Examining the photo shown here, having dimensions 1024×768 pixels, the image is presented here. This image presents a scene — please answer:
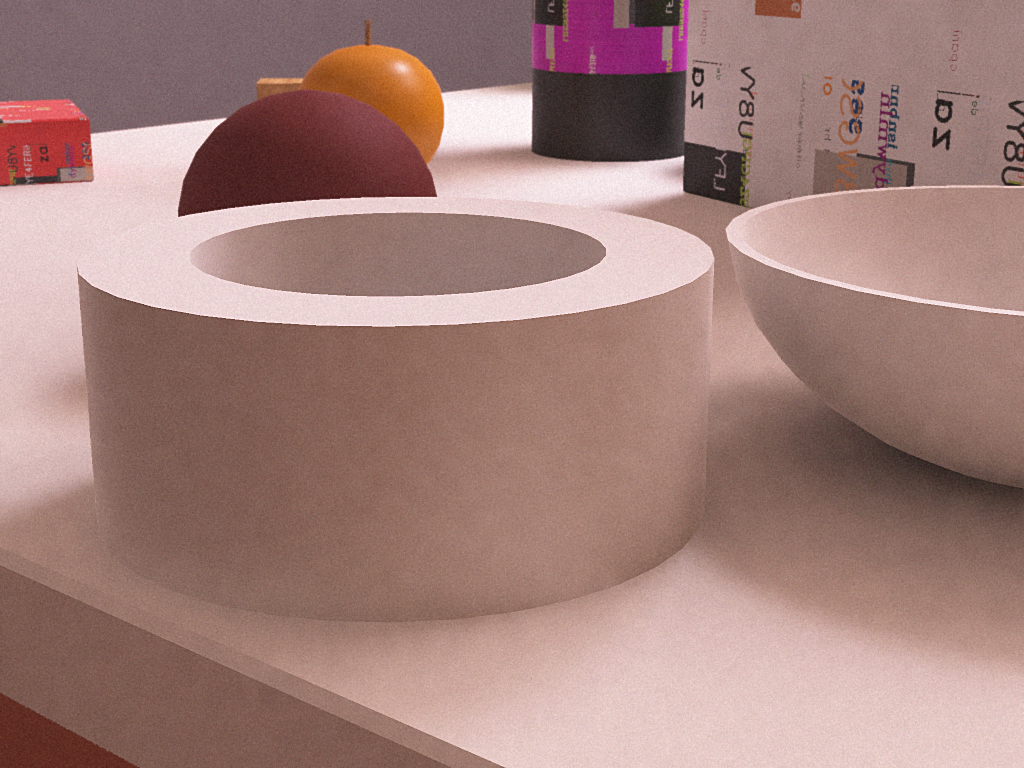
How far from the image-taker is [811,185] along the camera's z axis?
22.49 inches

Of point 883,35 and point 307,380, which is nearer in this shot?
point 307,380

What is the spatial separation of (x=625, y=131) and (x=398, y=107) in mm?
136

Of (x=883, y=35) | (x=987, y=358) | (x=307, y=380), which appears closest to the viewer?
(x=307, y=380)

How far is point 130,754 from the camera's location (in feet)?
0.851

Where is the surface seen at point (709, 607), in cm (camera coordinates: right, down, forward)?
(3.2, 3.6, 25.2)

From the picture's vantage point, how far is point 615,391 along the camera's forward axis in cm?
25.0

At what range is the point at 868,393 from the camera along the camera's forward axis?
29.0 cm

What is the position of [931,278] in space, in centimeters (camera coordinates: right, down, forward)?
(10.2, -2.6, 38.0)

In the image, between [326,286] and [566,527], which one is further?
[326,286]

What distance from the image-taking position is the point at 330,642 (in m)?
0.240

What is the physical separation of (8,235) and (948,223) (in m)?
0.329

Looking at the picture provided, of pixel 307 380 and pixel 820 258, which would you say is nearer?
pixel 307 380

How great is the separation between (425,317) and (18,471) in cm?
11.8

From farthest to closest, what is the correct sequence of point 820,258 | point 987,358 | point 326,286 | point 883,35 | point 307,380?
point 883,35 > point 820,258 > point 326,286 > point 987,358 > point 307,380

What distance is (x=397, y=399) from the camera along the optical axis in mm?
236

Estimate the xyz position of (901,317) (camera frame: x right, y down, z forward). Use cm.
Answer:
(6.7, -1.2, 27.1)

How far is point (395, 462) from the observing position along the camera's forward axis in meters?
0.239

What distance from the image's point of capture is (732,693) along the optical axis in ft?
0.735

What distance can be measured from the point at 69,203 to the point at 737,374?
13.04 inches

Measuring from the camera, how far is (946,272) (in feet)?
1.251

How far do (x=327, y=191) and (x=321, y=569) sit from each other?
14.2cm

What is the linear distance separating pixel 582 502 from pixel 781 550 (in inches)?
1.75
